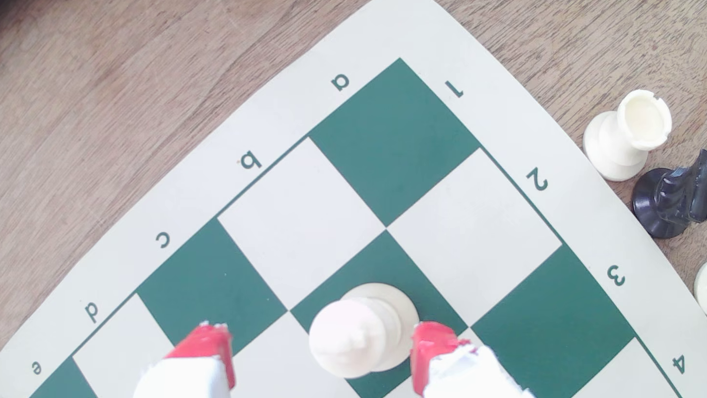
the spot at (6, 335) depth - 7.5 inches
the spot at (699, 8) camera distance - 6.8 inches
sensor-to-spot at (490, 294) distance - 6.6 inches
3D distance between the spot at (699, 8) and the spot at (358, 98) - 5.2 inches
